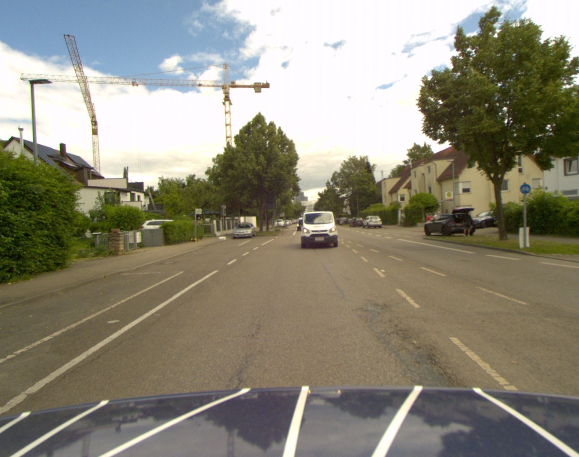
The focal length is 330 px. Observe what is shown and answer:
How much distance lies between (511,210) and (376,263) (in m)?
15.5

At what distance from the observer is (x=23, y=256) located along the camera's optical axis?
9.51 m

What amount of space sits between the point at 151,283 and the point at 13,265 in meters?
3.56

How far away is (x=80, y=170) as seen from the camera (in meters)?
38.6

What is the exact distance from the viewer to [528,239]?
57.8 feet

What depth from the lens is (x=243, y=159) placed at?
33426mm

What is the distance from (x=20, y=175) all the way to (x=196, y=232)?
16515 mm

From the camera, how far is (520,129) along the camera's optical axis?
1359 centimetres

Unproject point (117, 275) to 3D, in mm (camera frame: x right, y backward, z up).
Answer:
(-5340, -10838, -1472)

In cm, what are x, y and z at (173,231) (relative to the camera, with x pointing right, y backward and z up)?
(-731, -2181, -18)

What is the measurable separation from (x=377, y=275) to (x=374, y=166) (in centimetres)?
7041

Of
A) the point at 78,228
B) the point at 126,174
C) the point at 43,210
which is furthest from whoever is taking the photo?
the point at 126,174

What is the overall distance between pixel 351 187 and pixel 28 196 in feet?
216

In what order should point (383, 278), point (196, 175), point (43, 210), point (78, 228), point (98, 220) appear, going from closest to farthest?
point (383, 278)
point (43, 210)
point (78, 228)
point (98, 220)
point (196, 175)

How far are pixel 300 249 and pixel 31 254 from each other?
1151 cm

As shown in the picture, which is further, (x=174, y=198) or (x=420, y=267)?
(x=174, y=198)

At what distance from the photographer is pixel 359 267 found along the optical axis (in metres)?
11.2

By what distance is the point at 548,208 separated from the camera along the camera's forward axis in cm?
1830

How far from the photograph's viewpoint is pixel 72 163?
42.2 metres

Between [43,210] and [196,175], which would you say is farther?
[196,175]

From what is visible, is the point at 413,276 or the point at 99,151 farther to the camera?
the point at 99,151

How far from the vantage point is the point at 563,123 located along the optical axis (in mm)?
12729

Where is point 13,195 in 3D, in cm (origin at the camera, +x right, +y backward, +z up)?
(-716, -910, 88)
